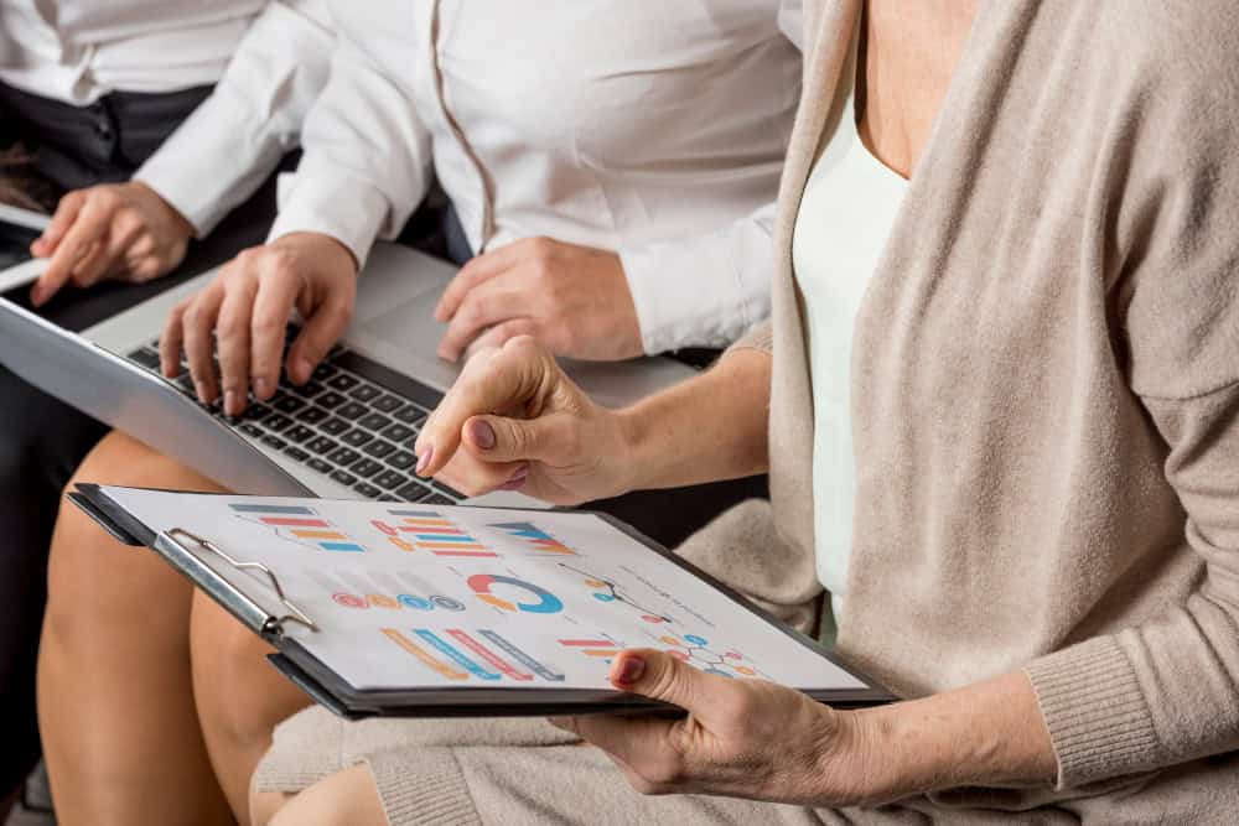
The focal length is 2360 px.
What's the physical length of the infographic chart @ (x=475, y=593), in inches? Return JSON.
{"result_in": 13.8}
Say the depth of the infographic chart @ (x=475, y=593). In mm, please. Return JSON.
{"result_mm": 1072}
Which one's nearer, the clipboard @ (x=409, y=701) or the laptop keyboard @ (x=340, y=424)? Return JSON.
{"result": "clipboard"}
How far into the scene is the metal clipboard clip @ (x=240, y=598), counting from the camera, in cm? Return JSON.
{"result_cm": 97.8}
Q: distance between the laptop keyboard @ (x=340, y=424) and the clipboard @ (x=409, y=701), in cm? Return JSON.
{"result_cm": 54.5}
